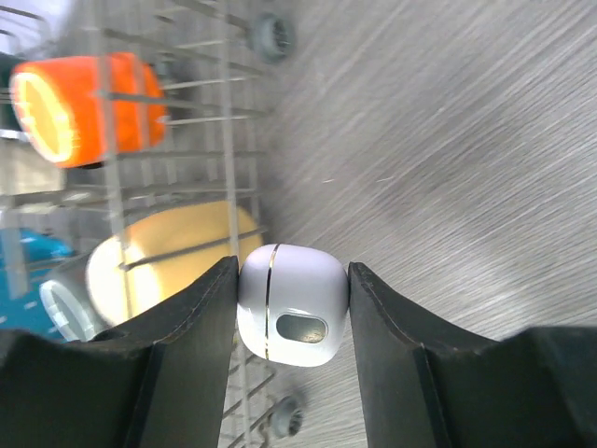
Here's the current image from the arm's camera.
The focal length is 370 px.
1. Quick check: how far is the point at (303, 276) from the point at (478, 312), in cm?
My estimate is 16.9 centimetres.
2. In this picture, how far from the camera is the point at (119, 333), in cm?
Approximately 7.1 centimetres.
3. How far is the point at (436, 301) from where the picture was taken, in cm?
Maybe 26.2 centimetres.
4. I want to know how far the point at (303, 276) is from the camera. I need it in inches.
About 5.4 inches.
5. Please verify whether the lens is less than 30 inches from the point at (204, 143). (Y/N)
Y
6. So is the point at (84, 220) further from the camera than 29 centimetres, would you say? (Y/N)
Y
